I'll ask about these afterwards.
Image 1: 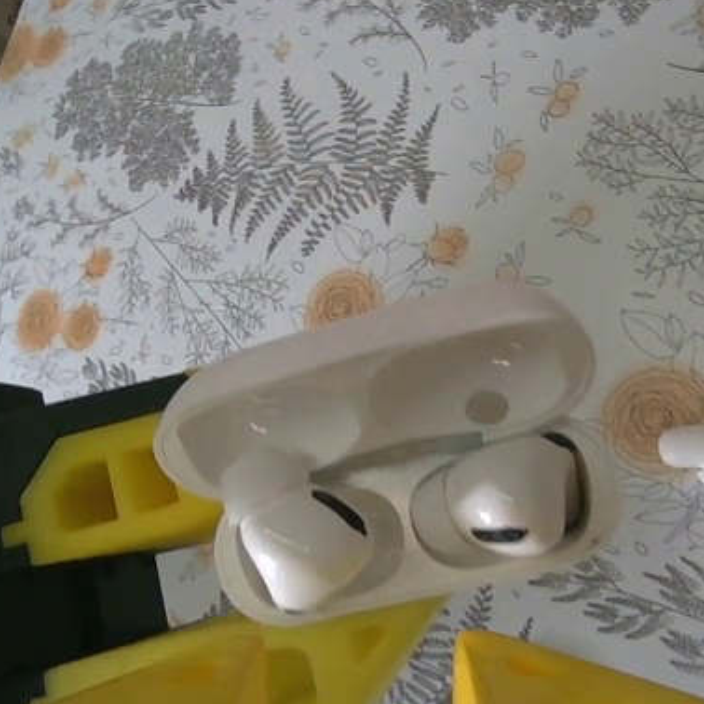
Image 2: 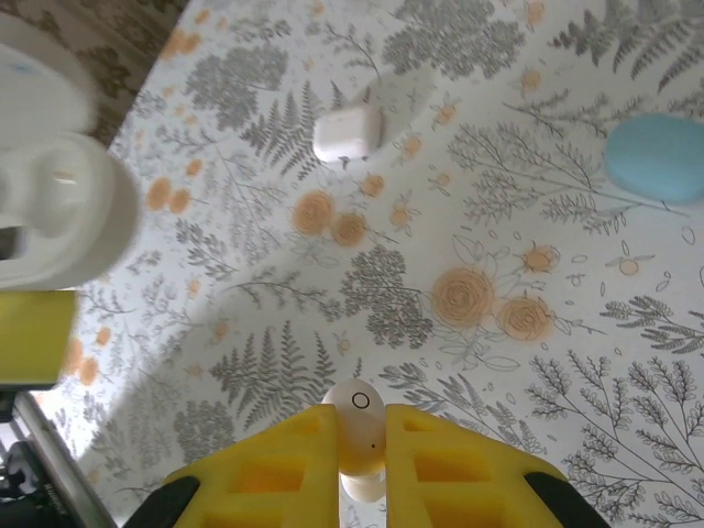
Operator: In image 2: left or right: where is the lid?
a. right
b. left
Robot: b
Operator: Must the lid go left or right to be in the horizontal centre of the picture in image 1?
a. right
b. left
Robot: b
